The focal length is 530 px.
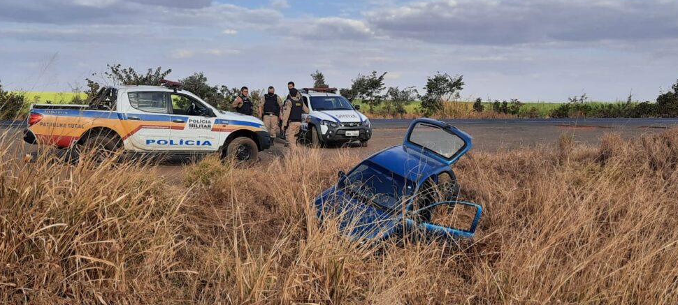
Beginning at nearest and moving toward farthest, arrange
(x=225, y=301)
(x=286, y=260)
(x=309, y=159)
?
(x=225, y=301) → (x=286, y=260) → (x=309, y=159)

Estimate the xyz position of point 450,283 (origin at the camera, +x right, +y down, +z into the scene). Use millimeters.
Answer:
(1021, 1203, 4882)

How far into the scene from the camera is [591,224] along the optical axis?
551 centimetres

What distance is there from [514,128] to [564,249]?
58.9 ft

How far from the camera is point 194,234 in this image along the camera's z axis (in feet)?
19.9

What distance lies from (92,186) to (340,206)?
2.41m

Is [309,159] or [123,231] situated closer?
[123,231]

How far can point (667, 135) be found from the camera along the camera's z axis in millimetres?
11115

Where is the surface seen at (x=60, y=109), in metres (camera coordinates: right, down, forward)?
(-5.23, -0.80, 10.05)

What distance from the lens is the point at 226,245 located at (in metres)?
5.71

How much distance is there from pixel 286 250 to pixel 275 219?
1647 millimetres

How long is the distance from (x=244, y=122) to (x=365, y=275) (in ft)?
25.3

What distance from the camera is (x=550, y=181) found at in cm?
717

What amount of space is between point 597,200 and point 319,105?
432 inches

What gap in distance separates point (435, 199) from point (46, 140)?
4.71 meters

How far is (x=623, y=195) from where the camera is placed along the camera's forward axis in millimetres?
6880

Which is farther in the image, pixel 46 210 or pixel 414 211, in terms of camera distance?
pixel 414 211

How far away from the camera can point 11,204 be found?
432cm

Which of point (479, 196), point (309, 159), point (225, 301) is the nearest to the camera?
point (225, 301)

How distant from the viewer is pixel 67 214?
4423mm

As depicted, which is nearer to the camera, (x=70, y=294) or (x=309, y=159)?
(x=70, y=294)

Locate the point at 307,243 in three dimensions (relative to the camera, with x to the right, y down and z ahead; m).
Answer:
(-0.28, 0.81, 4.74)

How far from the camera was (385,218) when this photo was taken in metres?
5.66
